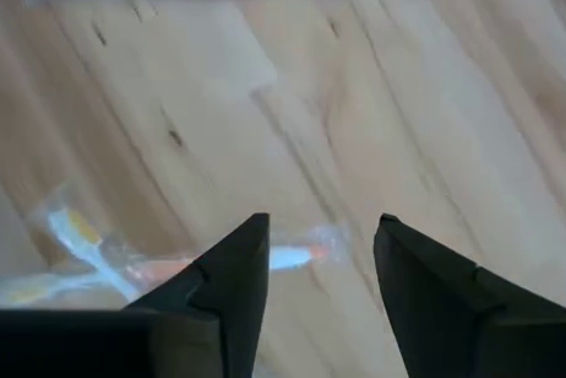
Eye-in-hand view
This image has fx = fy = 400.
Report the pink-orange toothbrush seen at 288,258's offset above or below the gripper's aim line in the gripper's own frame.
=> Down: 3.3 in
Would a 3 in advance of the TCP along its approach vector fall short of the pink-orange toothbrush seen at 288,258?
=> Yes
